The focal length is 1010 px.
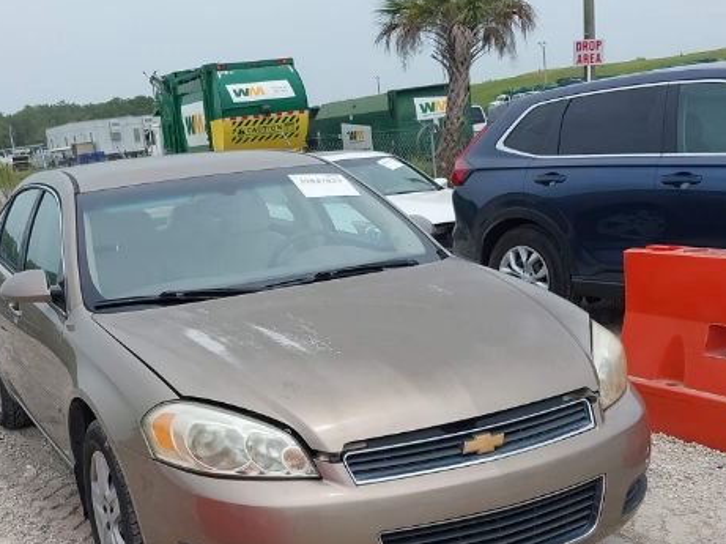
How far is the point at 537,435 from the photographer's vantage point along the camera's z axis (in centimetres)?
327

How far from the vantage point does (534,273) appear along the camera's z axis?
7.61m

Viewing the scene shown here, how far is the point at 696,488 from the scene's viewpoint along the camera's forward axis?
4662 millimetres

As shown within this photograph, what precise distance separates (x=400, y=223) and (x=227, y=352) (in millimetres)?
1607

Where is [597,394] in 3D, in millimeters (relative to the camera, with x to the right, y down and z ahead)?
(790, 418, 3475)

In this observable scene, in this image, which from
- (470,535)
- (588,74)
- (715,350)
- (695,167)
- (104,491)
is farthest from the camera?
(588,74)

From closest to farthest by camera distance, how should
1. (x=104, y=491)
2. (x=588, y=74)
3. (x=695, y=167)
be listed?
(x=104, y=491), (x=695, y=167), (x=588, y=74)

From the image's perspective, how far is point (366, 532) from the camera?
9.72ft

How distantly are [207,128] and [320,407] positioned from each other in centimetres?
1912

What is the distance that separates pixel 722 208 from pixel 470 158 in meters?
2.15

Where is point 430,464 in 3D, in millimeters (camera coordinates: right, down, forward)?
(205, 586, 3073)

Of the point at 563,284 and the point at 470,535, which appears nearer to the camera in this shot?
the point at 470,535

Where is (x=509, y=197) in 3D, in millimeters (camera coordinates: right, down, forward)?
(1066, -536, 7594)

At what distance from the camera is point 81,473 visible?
393cm

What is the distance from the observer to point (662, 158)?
266 inches

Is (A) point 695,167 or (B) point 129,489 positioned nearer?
(B) point 129,489

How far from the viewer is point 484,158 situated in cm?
785

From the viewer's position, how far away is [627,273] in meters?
5.57

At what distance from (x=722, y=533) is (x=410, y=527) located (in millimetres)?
1810

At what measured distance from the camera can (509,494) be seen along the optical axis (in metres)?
3.11

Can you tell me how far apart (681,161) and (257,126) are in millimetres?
15451

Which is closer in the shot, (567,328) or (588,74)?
(567,328)

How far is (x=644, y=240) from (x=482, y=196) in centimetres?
143
